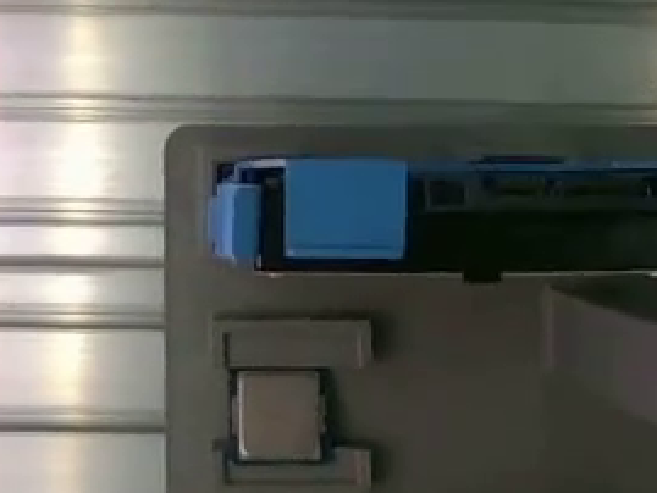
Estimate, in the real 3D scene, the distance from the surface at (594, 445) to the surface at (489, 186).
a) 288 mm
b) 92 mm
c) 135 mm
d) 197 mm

d

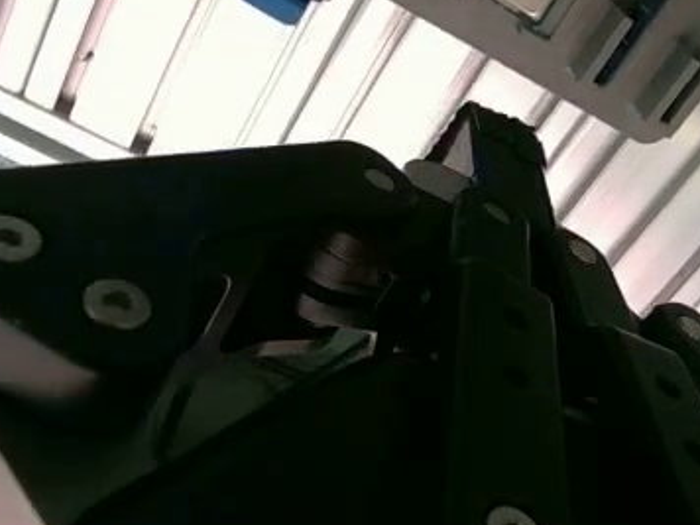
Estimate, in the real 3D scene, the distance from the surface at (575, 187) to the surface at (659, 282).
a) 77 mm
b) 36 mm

a

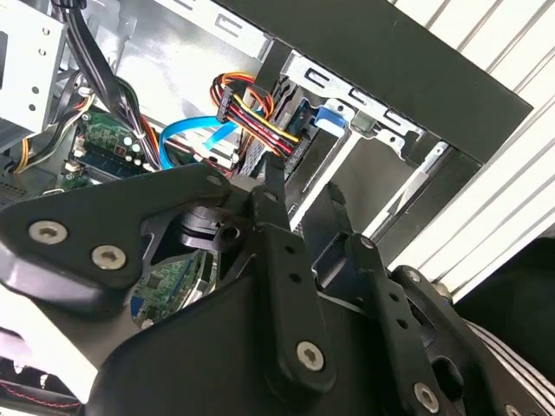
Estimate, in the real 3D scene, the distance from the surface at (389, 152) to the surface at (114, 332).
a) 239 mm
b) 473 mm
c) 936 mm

a

